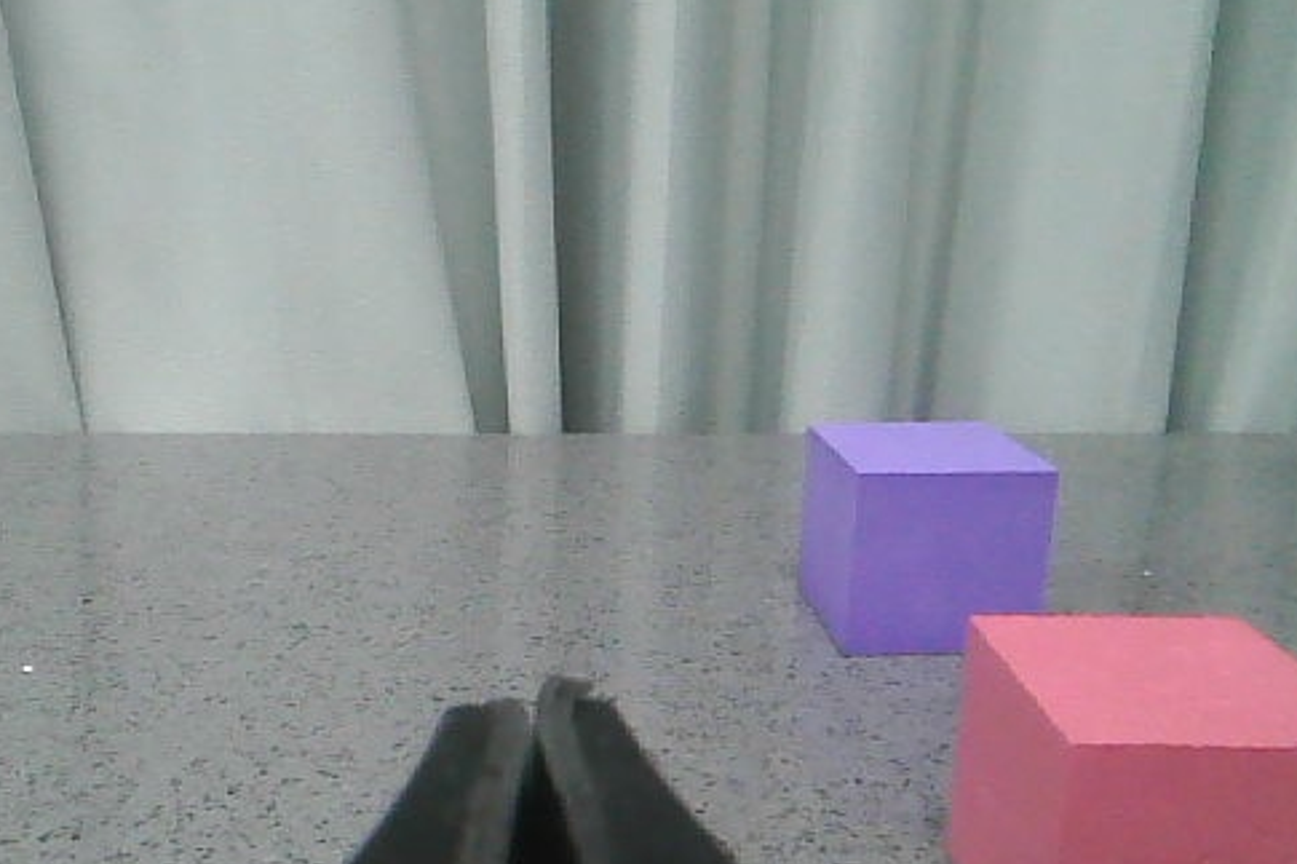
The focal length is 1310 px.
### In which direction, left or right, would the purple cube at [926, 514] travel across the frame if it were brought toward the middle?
left

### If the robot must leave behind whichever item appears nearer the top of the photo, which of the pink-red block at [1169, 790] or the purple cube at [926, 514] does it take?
the pink-red block

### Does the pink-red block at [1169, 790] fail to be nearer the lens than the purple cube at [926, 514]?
no

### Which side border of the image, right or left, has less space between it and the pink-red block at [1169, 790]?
right

